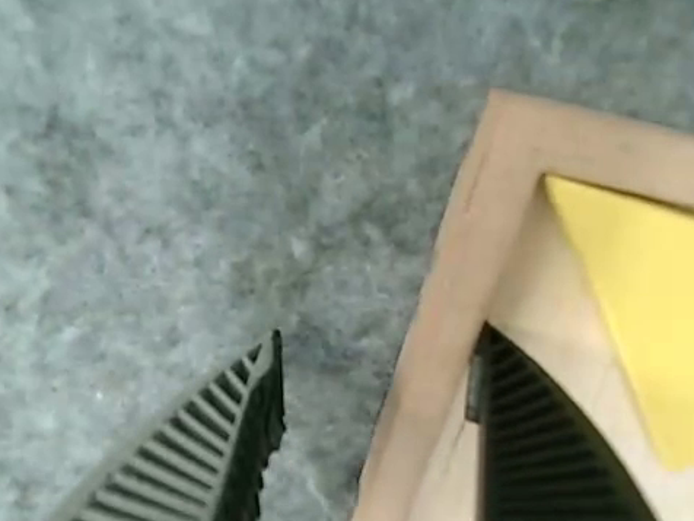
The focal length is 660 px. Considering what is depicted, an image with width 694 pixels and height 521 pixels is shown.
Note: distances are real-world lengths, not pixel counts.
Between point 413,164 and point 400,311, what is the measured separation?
2.6cm

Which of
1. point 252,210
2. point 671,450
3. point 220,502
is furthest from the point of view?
point 671,450

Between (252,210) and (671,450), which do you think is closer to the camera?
(252,210)

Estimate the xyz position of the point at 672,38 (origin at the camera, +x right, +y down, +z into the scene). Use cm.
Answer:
(4.7, -3.2, 9.7)

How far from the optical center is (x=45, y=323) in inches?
4.43

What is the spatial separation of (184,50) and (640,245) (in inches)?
2.98

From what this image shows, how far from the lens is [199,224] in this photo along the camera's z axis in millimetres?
106

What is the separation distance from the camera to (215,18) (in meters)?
0.093

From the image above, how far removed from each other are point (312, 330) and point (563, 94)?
0.183ft

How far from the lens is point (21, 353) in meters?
0.115

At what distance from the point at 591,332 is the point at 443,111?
5.0 centimetres

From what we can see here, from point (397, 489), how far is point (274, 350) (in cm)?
3.7

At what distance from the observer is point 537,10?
9.4 centimetres

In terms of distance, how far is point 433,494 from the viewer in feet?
0.441

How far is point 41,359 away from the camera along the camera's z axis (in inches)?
4.55

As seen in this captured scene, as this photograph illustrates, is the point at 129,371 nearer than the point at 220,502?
No

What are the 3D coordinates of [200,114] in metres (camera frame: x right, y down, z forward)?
(-0.022, -0.022, 0.099)

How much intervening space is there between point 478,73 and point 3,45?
0.223 ft

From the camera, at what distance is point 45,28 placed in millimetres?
93

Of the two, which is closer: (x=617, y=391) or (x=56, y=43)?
(x=56, y=43)

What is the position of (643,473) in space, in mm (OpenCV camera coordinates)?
(60, 43, 133)

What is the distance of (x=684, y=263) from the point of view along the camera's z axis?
0.106m

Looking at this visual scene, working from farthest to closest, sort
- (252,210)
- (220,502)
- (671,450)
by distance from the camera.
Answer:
(671,450) > (252,210) > (220,502)
